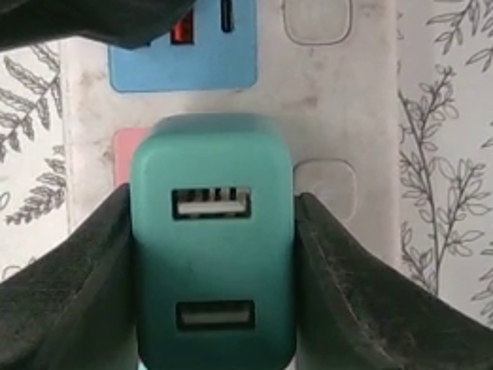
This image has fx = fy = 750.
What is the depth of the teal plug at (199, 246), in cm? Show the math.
True size ~ 2.4 cm
Edges: (137, 248), (292, 245)
Apparent size = sqrt((292 - 137)**2 + (248 - 245)**2) = 155 px
Distance = focal length * true size / apparent size = 750 * 2.4 / 155 = 11.6 cm
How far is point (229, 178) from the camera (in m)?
0.116
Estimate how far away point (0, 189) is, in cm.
20.1
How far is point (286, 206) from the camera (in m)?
0.116
